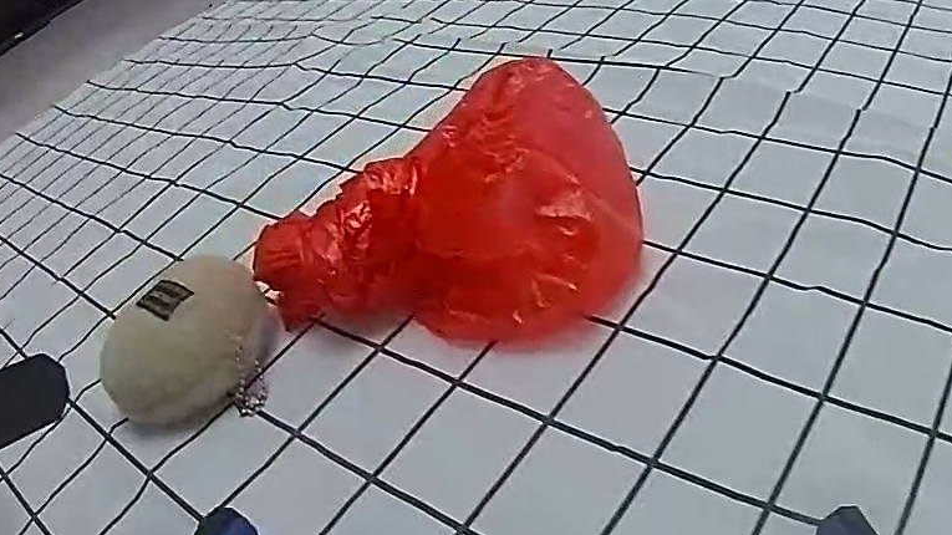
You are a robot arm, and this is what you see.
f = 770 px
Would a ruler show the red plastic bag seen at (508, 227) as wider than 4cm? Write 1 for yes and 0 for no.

1

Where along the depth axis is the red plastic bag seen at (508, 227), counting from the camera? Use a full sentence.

The red plastic bag seen at (508, 227) is at a depth of 24.9cm.

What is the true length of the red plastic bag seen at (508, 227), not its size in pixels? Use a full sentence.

The real-world length of the red plastic bag seen at (508, 227) comes to approximately 11.7cm.

